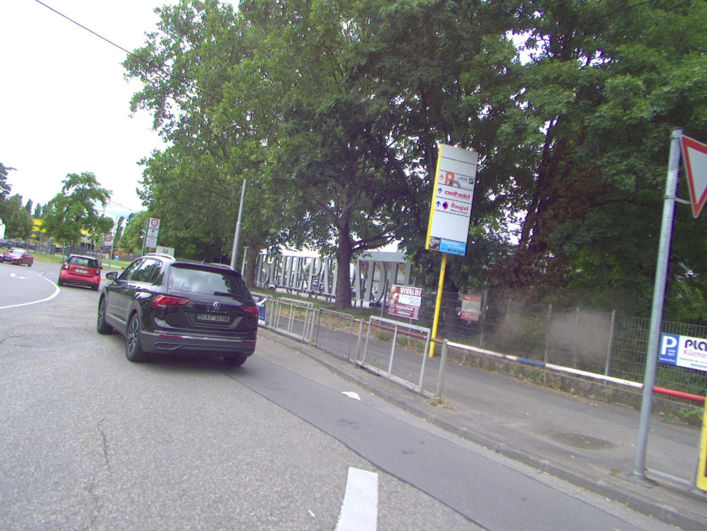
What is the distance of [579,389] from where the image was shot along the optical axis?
8674 mm

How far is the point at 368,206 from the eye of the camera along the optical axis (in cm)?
1868

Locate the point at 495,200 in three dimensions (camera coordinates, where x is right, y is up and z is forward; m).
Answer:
(4.68, 2.07, 14.72)

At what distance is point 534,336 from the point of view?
9685 mm

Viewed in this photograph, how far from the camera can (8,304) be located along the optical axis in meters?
10.3

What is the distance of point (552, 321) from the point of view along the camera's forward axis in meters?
9.45

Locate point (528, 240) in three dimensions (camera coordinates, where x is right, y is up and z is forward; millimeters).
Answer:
(4880, 663, 12400)

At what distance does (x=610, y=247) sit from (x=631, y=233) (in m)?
0.60

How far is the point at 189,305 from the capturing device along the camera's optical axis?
5.88 m

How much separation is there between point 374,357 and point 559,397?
3918 millimetres

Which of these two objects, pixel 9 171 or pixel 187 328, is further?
pixel 9 171

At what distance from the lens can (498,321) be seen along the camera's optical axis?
10.4 meters

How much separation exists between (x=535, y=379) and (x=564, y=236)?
3280 millimetres

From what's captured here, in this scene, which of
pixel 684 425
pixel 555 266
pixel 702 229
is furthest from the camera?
pixel 555 266

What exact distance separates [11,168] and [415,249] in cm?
4993

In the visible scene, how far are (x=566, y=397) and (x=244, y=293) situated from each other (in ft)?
20.4

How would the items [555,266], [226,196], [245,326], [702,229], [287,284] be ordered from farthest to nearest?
[226,196], [287,284], [555,266], [702,229], [245,326]

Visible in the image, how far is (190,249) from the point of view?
3806 centimetres

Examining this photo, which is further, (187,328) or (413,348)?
(413,348)

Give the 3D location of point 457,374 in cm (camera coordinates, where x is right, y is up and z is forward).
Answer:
(217, -220, 924)

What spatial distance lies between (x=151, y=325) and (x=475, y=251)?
882 centimetres

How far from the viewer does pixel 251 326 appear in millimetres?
6504
